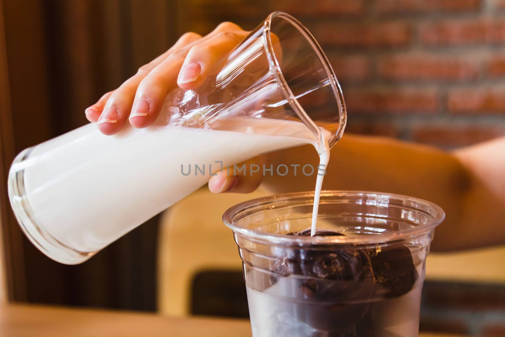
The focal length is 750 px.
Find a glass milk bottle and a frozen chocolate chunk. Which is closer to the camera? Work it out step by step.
Glass milk bottle: at (185, 133), depth ≈ 32.8 cm
Frozen chocolate chunk: at (393, 270), depth ≈ 27.9 cm
Depths: 27.9 < 32.8
Answer: frozen chocolate chunk
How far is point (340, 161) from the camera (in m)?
0.470
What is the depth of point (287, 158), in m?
0.424
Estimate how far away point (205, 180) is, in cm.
34.4
